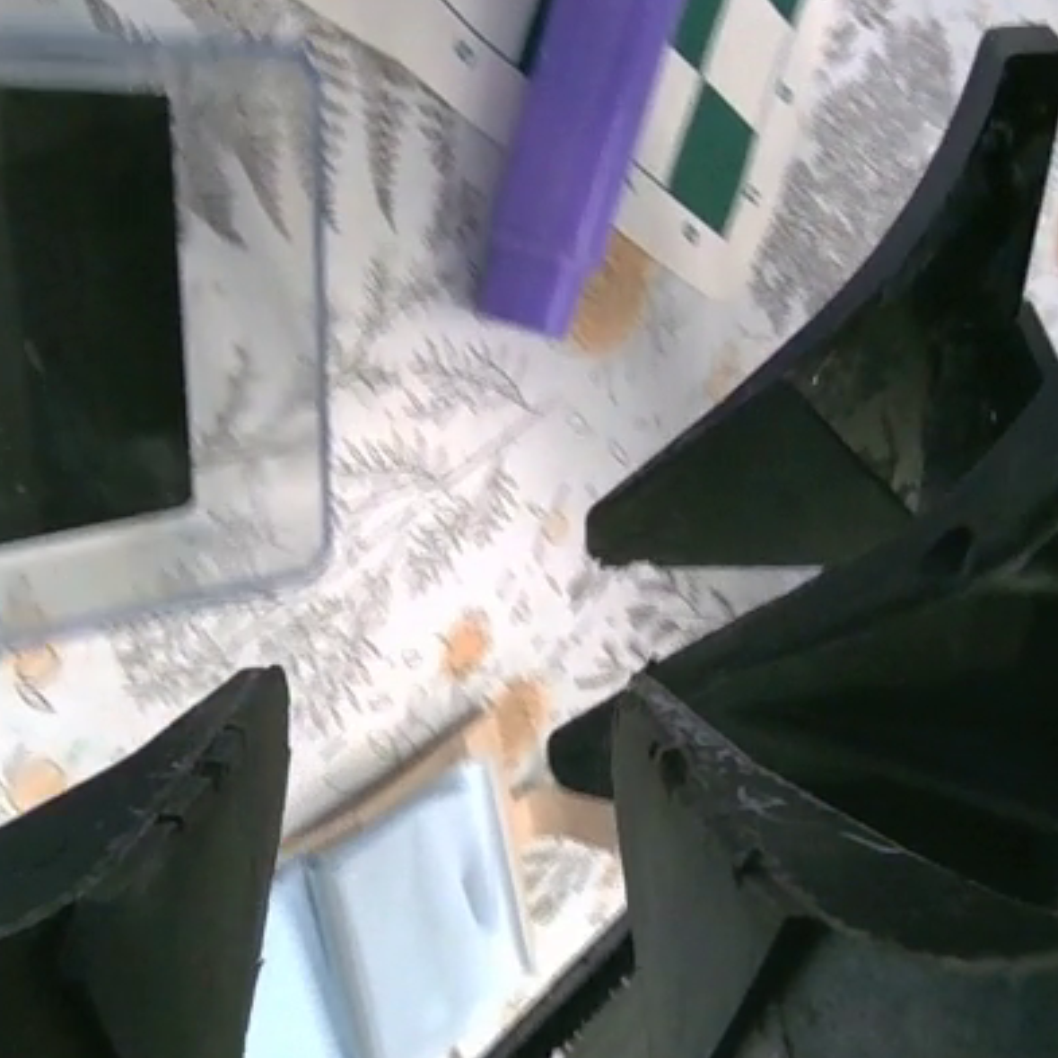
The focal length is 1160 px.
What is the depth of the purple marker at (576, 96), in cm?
30.3
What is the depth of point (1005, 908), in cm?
7.4
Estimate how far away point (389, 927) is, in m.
0.33
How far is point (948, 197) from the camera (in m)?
0.19
